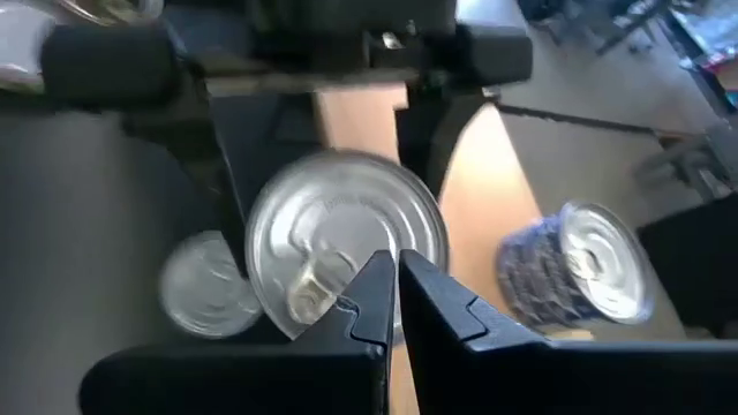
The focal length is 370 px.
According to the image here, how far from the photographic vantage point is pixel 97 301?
0.967ft

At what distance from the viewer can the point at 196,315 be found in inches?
11.61

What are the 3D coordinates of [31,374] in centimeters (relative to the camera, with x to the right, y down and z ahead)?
(-23.7, 11.8, 26.2)

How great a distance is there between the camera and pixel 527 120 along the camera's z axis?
7.392 feet

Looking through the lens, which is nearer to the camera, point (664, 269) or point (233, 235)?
point (233, 235)

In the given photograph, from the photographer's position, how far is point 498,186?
34.1 centimetres

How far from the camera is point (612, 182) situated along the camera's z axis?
2.367 m

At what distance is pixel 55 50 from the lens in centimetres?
11.5

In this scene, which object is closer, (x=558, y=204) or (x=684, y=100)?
(x=558, y=204)

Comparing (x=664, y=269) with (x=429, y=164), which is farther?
(x=664, y=269)

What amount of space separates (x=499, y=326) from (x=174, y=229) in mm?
342

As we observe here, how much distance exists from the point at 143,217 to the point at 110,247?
0.036 meters

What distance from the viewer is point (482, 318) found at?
6.6 centimetres

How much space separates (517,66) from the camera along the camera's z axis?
0.169 metres

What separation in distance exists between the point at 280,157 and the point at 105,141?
0.165 meters

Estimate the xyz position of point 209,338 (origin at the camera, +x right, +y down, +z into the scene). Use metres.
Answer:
(-0.133, 0.110, 0.314)

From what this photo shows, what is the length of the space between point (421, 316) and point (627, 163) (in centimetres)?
306.6

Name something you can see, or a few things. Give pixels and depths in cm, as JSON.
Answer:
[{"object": "held tin", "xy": [346, 231], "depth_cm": 15.7}]
